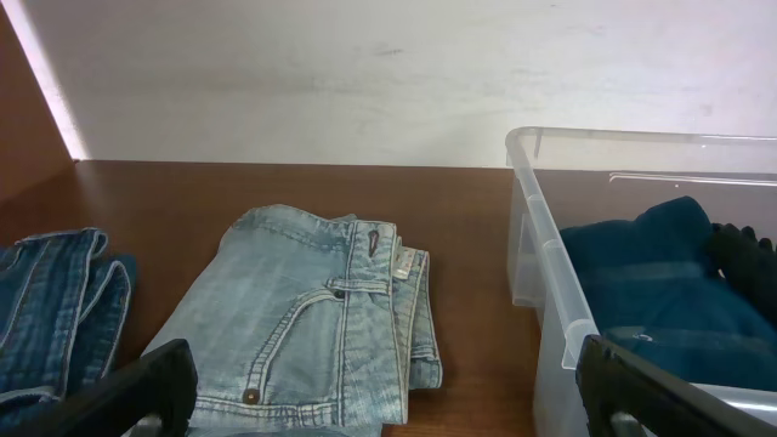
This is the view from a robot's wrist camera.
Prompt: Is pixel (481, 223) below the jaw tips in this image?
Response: No.

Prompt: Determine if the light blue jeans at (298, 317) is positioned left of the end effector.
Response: Yes.

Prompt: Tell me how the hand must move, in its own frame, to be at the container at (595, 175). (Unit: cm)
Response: Right by 18.9cm, down by 5.0cm, forward by 27.1cm.

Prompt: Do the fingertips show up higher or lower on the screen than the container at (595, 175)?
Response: Lower.

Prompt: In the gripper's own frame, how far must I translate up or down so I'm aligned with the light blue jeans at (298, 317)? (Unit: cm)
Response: Down by 12.5cm.

